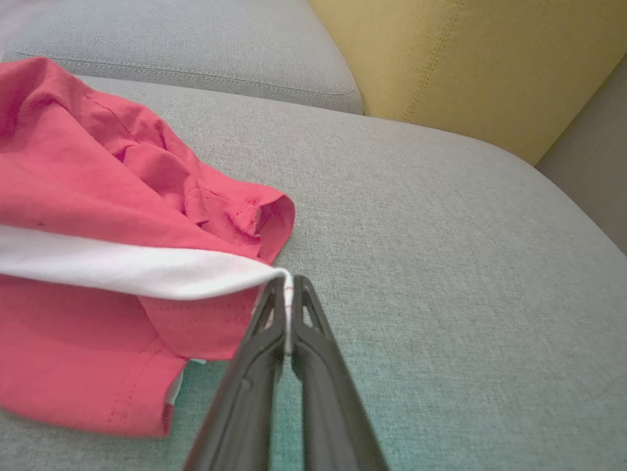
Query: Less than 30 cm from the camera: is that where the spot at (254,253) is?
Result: yes
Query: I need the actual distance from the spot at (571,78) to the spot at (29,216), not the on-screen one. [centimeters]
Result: 64.6 cm
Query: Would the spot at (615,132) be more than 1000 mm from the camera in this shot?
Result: no
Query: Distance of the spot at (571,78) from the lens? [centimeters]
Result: 49.5 cm
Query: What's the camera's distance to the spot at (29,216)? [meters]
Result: 0.107 m
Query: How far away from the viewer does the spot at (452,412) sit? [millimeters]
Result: 144 mm
